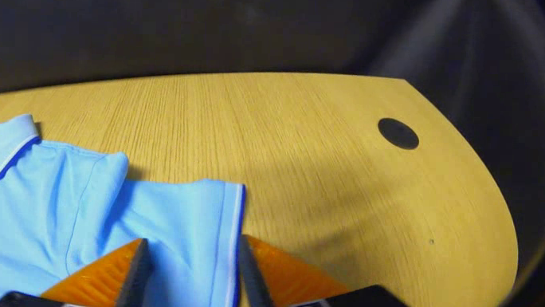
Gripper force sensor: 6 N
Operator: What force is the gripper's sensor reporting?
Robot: The gripper's sensor is reporting a force of 6 N.
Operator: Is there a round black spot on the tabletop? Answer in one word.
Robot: Yes
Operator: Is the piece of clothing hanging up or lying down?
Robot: Lying down
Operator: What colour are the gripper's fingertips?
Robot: Orange
Operator: At what distance from the camera does the wooden worktop located at (x=321, y=162) appear in millimeters? Just the number.
Robot: 223
Operator: Estimate the camera's range to the spot at pixel (x=268, y=245). Measure in millimeters. Just the number.
Robot: 139
Operator: Say the depth of the spot at pixel (x=11, y=235). Measure in millimeters. Just the number.
Robot: 96
Operator: Depth of the light blue polo shirt located at (x=2, y=218) from the viewer in millimeters? Just the number.
Robot: 102
